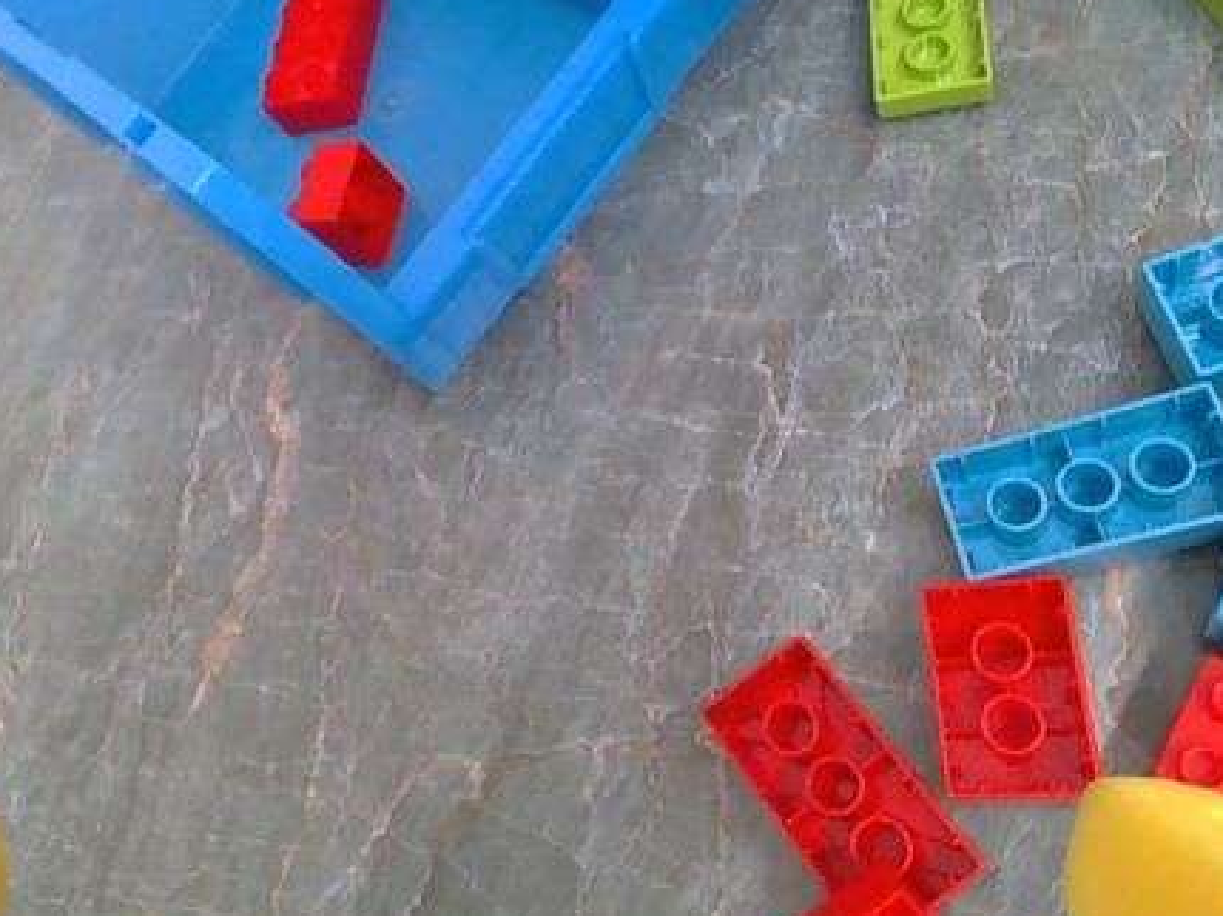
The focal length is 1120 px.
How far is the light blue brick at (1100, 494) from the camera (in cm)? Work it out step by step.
True size ≈ 3.4 cm
Edges: (1080, 420), (1120, 563)
Apparent size = √((1120 − 1080)² + (563 − 420)²) = 148 px
Distance from the camera = focal length × true size / apparent size = 1120 × 3.4 / 148 = 25.7 cm
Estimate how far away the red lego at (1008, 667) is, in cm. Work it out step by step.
True size ≈ 4.7 cm
Edges: (998, 581), (1025, 798)
Apparent size = √((1025 − 998)² + (798 − 581)²) = 219 px
Distance from the camera = focal length × true size / apparent size = 1120 × 4.7 / 219 = 24.0 cm
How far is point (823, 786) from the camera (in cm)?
25.9
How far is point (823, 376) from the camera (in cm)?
31.4
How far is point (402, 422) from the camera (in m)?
0.365
